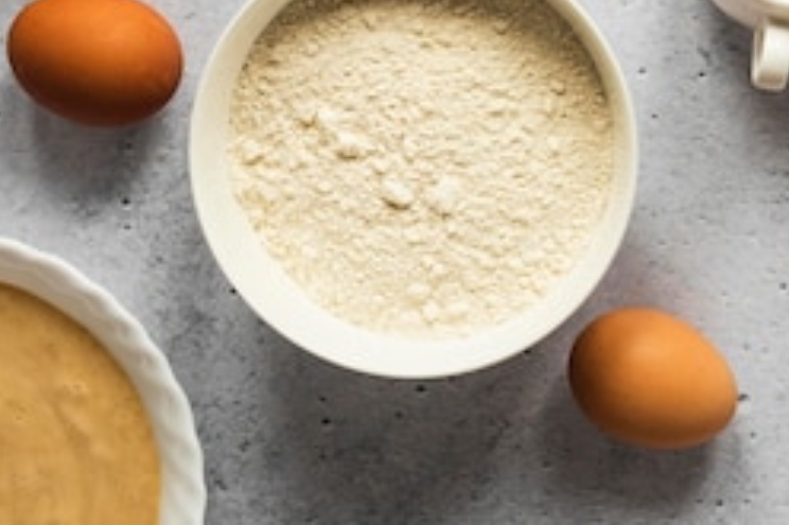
The estimated depth of the brown egg near [93, 55] from the camera is 90 cm.
